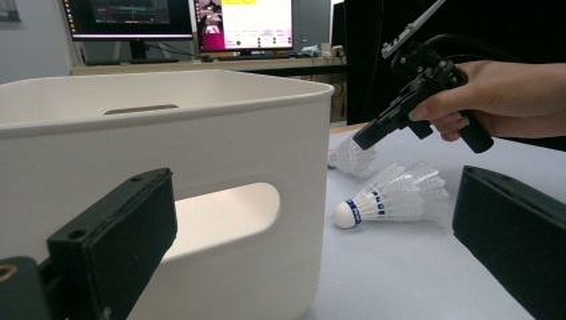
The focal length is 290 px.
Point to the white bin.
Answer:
(199, 100)

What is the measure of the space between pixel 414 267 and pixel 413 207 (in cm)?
6.5

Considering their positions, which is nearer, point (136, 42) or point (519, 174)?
point (519, 174)

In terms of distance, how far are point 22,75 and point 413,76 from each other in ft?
5.037

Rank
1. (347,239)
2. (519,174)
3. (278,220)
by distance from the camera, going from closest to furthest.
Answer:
(278,220) → (347,239) → (519,174)

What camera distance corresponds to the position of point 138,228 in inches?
2.73

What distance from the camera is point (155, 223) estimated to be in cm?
7.8

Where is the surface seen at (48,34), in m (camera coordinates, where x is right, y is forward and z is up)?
(-0.974, 1.192, 0.524)

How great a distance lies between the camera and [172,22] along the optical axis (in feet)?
5.097

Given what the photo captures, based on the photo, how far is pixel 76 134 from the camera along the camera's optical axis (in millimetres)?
94

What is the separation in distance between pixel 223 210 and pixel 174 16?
5.173 feet

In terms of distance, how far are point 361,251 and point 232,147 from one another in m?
0.182

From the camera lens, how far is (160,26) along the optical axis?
1534 mm

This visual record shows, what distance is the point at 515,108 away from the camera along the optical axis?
27.1cm

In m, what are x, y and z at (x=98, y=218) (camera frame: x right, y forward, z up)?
(-0.039, 0.060, -0.012)

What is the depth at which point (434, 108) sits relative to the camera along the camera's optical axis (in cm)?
29.9

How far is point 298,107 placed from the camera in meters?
0.134

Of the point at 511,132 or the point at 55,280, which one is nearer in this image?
the point at 55,280
